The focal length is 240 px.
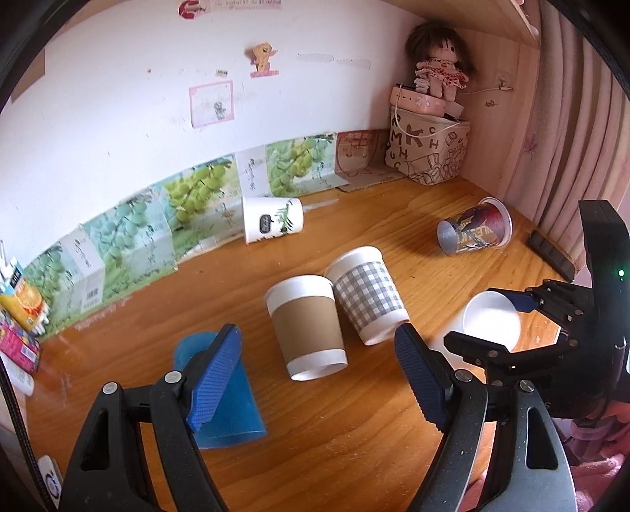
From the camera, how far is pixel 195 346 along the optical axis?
0.604 feet

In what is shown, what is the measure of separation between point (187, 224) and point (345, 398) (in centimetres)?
38.1

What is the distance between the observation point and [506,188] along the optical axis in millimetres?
457

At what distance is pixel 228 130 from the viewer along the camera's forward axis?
337mm

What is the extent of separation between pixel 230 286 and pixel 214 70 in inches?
12.88

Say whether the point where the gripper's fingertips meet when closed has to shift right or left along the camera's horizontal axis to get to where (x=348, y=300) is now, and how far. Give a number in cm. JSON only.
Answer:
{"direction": "right", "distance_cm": 3.2}

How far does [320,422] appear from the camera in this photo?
0.187m

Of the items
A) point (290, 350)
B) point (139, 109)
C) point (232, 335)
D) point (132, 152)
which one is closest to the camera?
point (232, 335)

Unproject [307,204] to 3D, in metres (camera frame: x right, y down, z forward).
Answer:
(-0.014, -0.108, 0.433)

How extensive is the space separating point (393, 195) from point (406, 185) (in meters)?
0.068

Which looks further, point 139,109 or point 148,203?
point 148,203

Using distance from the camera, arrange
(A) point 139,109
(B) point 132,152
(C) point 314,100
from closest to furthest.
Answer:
(A) point 139,109 < (B) point 132,152 < (C) point 314,100

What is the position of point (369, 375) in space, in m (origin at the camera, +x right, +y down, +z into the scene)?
(0.054, 0.111, 0.220)

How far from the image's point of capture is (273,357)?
235mm

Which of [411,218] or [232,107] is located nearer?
[232,107]

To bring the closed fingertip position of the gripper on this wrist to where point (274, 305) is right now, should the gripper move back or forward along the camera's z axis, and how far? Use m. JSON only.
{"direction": "forward", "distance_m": 0.087}

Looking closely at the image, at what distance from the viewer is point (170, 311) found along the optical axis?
0.269 meters

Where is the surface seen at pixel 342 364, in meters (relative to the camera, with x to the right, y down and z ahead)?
(0.024, 0.088, 0.198)

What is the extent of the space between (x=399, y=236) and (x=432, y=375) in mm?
323

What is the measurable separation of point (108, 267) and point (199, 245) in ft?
0.652

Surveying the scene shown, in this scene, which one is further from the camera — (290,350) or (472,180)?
(472,180)

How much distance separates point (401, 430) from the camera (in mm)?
177

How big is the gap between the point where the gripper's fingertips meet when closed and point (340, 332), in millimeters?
84

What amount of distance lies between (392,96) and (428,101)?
0.295 ft

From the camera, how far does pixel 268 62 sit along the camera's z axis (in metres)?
0.285

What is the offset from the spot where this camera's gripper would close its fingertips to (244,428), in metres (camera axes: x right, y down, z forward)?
(-0.051, 0.085, 0.010)

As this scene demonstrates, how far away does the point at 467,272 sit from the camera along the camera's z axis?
0.313 metres
